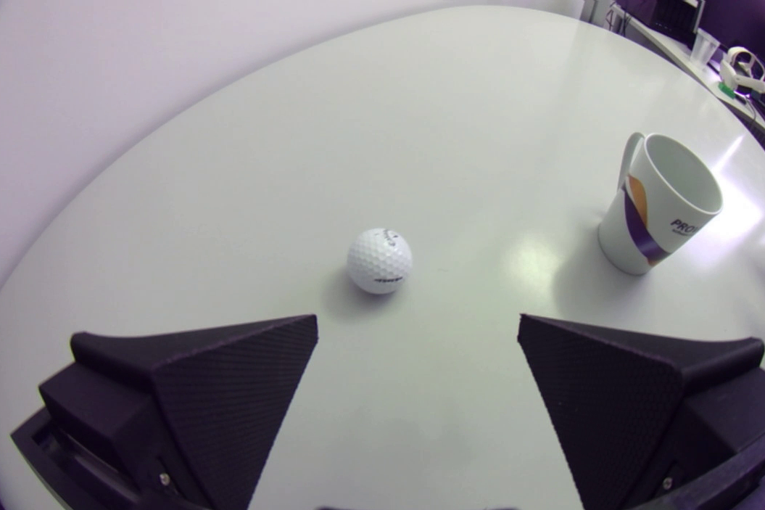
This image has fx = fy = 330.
### Going by the photo, to move the ball to where the cup is, would you go right or left?
right

### is the ball less than 6.9 centimeters across
yes

